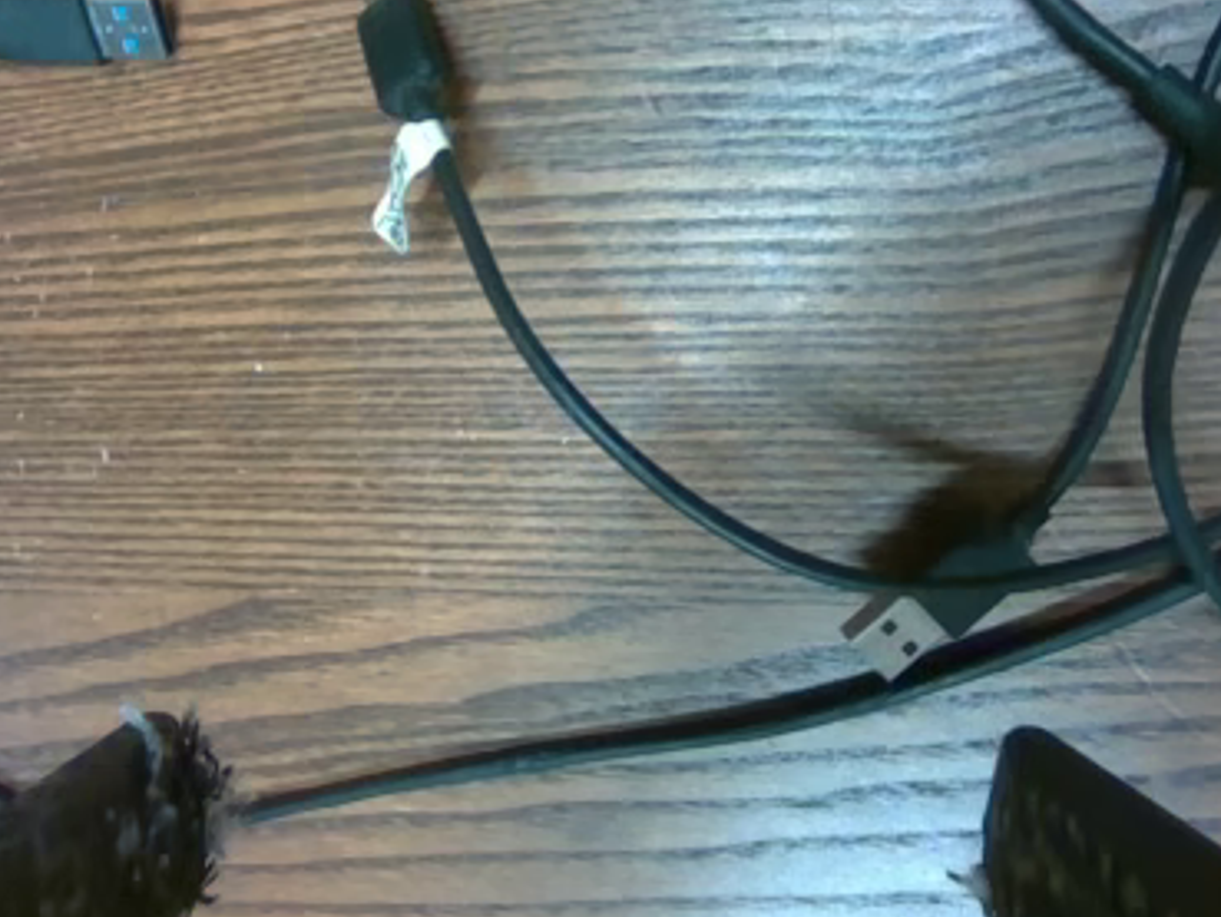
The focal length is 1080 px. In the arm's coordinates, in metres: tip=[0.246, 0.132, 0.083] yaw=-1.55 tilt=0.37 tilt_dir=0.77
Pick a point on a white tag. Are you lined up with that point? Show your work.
White tag: at (418, 140)
Going straight down, the gripper lands at: (738, 535)
Error right in the picture ≈ -0.053 m
Error up in the picture ≈ 0.061 m
Picture right, in the arm's axes = (cos(yaw), sin(yaw)) = (cos(-1.55), sin(-1.55)) = (0.021, -1.000)
Picture up, in the arm's axes = (-sin(yaw), cos(yaw)) = (1.000, 0.021)
Move = error right × picture right + error up × picture up = -0.053 × (0.021, -1.000) + 0.061 × (1.000, 0.021) = (0.060, 0.054) m
New position = tip + move = (0.246, 0.132) + (0.060, 0.054) = (0.306, 0.186) m
Distance to move = √(0.060² + 0.054²) = 0.081 m
Lined up (within 0.02 m)? 0.081 ≥ 0.02, so no
